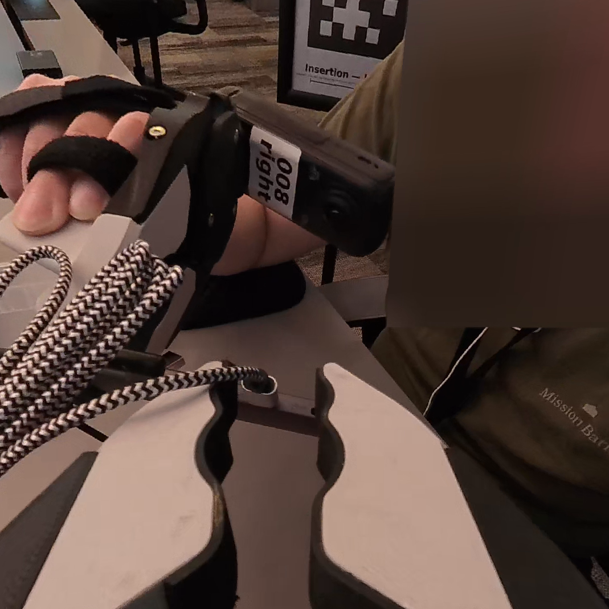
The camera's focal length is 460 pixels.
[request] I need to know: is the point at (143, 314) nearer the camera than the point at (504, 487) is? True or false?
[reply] true
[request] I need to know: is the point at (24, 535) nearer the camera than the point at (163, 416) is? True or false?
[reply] true
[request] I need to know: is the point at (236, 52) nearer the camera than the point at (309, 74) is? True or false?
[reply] false
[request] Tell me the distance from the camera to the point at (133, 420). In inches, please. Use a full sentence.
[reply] As far as I can tell, the point at (133, 420) is 3.8 inches from the camera.
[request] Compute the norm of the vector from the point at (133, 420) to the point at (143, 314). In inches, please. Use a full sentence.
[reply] The real-world distance between the point at (133, 420) and the point at (143, 314) is approximately 1.3 inches.
